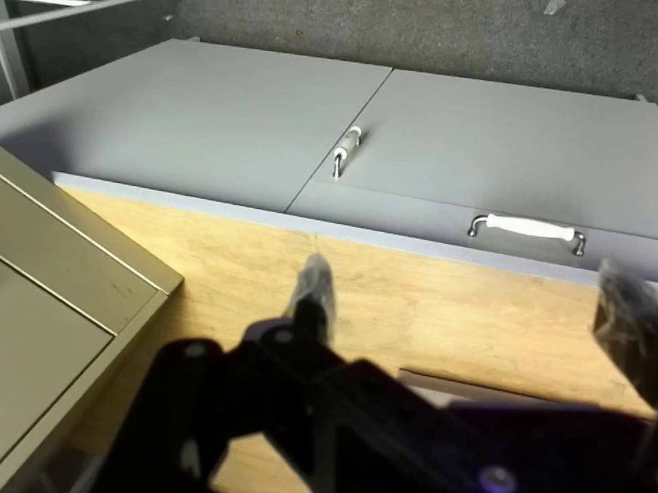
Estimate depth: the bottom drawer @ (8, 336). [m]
Around 0.507m.

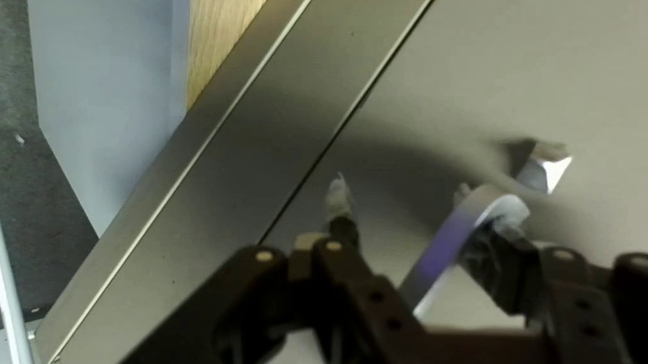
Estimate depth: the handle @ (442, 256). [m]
Around 0.145m.

